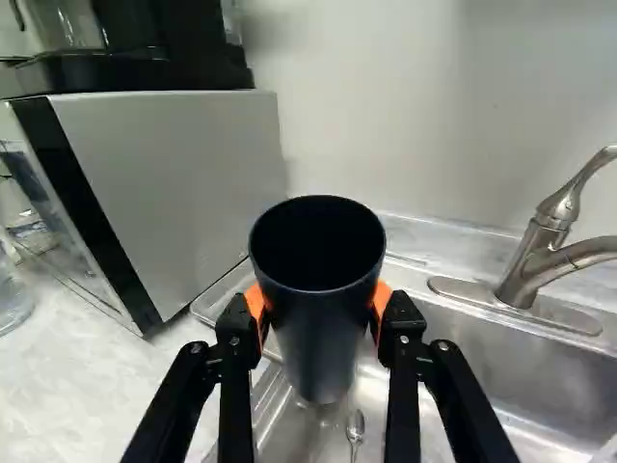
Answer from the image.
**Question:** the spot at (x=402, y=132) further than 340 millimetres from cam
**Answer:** yep

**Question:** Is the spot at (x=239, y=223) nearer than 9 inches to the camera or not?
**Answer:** nope

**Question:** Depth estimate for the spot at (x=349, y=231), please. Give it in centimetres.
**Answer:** Somewhere near 16.9 centimetres.

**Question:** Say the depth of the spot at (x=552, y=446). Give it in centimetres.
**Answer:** It's roughly 37.4 centimetres from the lens.

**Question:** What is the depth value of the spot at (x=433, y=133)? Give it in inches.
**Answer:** It's roughly 16.6 inches from the lens.

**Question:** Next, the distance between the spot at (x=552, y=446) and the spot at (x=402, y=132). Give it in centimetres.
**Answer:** It's about 61.6 centimetres.

